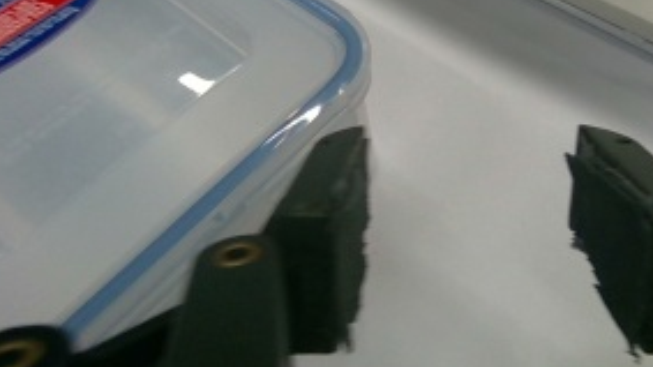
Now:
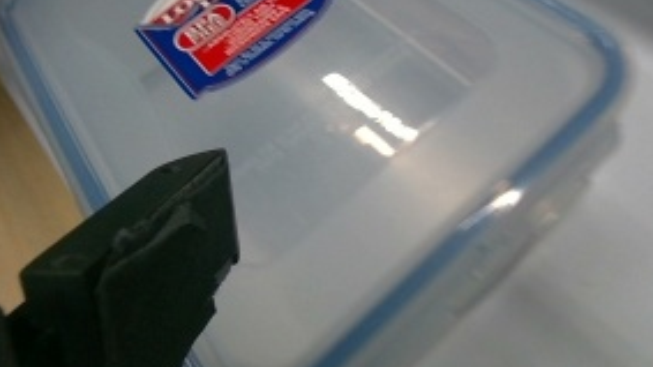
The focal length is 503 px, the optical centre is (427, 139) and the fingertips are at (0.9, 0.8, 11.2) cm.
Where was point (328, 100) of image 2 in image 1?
[85, 93]
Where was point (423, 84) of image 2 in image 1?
[180, 75]
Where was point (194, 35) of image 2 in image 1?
out of view
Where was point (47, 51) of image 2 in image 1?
out of view
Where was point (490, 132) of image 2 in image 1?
[239, 115]
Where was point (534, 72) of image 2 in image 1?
[284, 60]
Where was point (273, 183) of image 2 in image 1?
[20, 175]
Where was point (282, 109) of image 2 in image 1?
[36, 104]
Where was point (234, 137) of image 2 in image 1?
out of view
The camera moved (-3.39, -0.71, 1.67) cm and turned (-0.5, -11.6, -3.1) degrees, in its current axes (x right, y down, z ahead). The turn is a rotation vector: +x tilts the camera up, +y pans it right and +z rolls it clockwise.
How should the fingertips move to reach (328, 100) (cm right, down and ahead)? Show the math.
Same point in image 1: (85, 93)
Lens distortion: small
With the camera's turn undone = (85, 93) rotated by (0.5, 11.6, 3.1) degrees = (220, 80)
Disparity in x = 220 - 328 = -108 px
Pixels from centre = 220 - 427 = -207 px
Depth = (focal length * move right - pixels from centre * move ahead) / disparity = (503 * (-3.39) - (-207) * 1.67) / (-108) = (-1705.17 - (-345.69)) / (-108) = -1359.48 / (-108) = 12.6 cm
Right of the camera = (x - centre x) * depth / focal length = (328 - 427) * 12.6 / 503 = -2.5 cm
Down from the camera = (y - centre y) * depth / focal length = (100 - 139) * 12.6 / 503 = -1.0 cm
Offset = (right, down, depth) - fingertips = (-2.5, -1.0, 12.6) - (0.9, 0.8, 11.2) = (-3.4, -1.8, 1.4) cm
Is that point where the fingertips would close? no
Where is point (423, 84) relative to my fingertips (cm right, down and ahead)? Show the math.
Same point in image 1: (180, 75)
Lens distortion: small
With the camera's turn undone = (180, 75) rotated by (0.5, 11.6, 3.1) degrees = (300, 66)
Disparity in x = 300 - 423 = -123 px
Pixels from centre = 300 - 427 = -127 px
Depth = (focal length * move right - pixels from centre * move ahead) / disparity = (503 * (-3.39) - (-127) * 1.67) / (-123) = (-1705.17 - (-212.09)) / (-123) = -1493.08 / (-123) = 12.1 cm
Right of the camera = (x - centre x) * depth / focal length = (423 - 427) * 12.1 / 503 = -0.1 cm
Down from the camera = (y - centre y) * depth / focal length = (84 - 139) * 12.1 / 503 = -1.3 cm
Offset = (right, down, depth) - fingertips = (-0.1, -1.3, 12.1) - (0.9, 0.8, 11.2) = (-1.0, -2.1, 0.9) cm
Is that point where the fingertips would close? no
